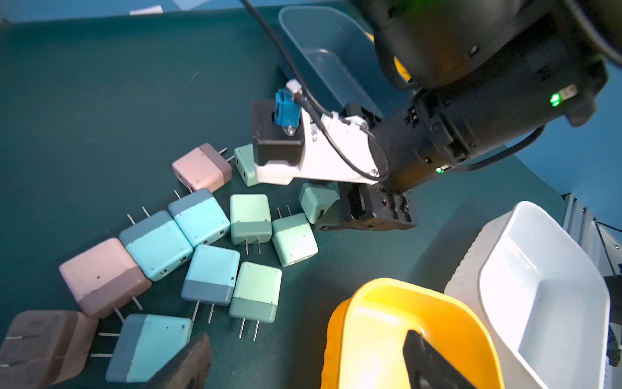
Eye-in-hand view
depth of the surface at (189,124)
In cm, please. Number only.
26.3
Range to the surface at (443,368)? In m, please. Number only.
0.069
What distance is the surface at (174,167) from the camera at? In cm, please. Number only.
21.4
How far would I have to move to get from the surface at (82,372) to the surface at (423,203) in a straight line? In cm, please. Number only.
40.6
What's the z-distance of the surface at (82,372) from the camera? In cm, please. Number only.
15.7
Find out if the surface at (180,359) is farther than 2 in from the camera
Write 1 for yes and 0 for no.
1
